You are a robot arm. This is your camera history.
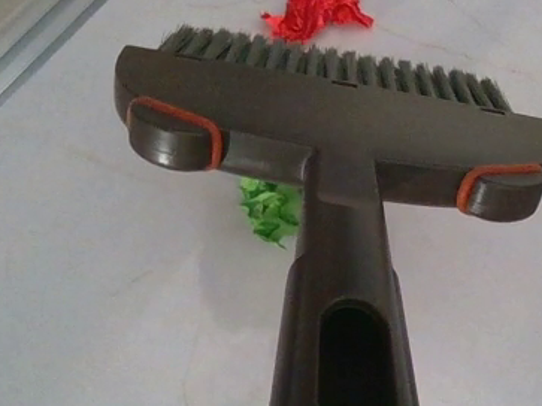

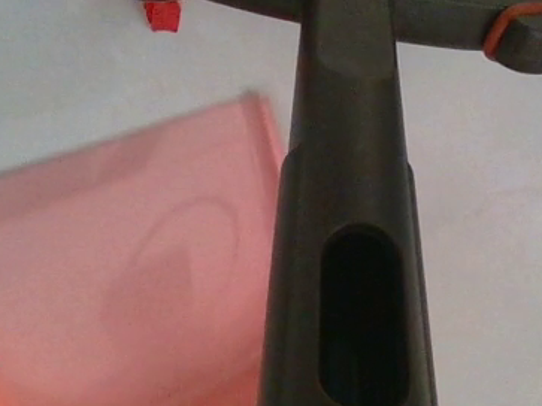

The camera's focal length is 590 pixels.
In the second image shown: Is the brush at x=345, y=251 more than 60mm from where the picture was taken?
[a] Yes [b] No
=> a
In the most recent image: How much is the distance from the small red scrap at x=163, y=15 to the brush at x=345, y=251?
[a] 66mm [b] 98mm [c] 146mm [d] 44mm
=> c
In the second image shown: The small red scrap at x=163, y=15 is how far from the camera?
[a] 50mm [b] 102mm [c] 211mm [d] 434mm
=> c
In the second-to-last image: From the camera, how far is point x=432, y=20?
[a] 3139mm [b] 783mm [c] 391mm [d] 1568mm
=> c
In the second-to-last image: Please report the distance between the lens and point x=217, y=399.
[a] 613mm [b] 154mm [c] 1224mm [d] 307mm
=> d
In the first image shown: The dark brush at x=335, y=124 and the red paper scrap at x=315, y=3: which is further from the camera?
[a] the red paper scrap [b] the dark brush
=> a
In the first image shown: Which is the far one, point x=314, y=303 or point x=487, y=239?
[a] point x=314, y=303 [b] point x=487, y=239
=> b
